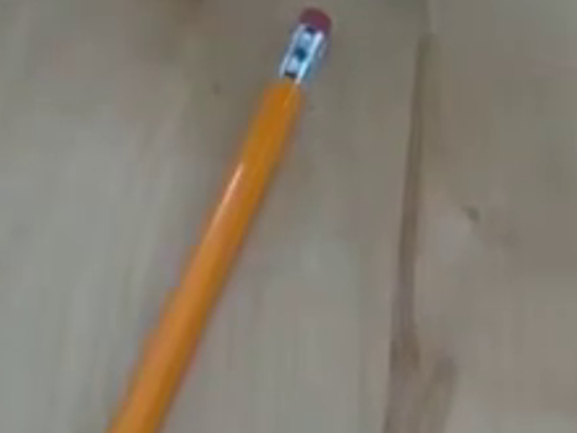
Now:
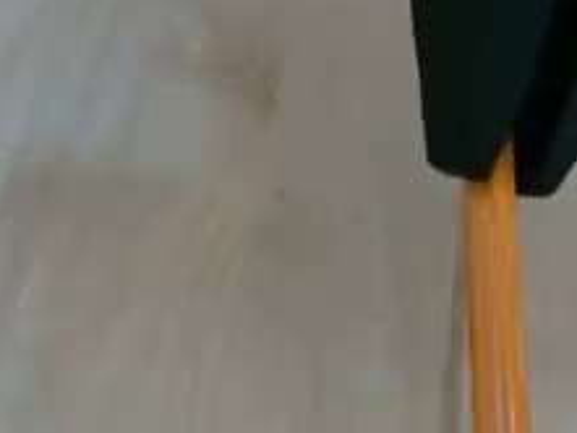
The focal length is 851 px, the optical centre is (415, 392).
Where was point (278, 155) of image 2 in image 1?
[212, 46]
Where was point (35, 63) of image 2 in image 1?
out of view
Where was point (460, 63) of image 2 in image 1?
moved
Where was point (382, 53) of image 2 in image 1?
out of view
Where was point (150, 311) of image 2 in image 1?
[80, 210]
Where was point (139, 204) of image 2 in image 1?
[67, 104]
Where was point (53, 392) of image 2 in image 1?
out of view
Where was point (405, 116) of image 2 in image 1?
out of view
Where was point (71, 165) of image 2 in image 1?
out of view
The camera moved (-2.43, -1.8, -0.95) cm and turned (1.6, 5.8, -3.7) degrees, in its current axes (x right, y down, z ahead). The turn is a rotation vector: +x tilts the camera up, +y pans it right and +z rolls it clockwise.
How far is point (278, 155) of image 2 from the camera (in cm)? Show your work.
Match in image 1: (212, 46)
Lens distortion: small
With the camera's turn undone = (212, 46) rotated by (-1.6, -5.8, 3.7) degrees = (144, 49)
Disparity in x = 144 − 278 = -134 px
Pixels from centre = 144 − 415 = -271 px
Depth = (focal length × move right − pixels from centre × move ahead) ÷ disparity = (851 × (-2.43) − (-271) × (-0.95)) ÷ (-134) = (-2067.93 − 257.45) ÷ (-134) = -2325.38 ÷ (-134) = 17.4 cm
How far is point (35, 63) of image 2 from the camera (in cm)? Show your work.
Match in image 1: out of view, so can't triangulate
Depth ≈ 16.0 cm
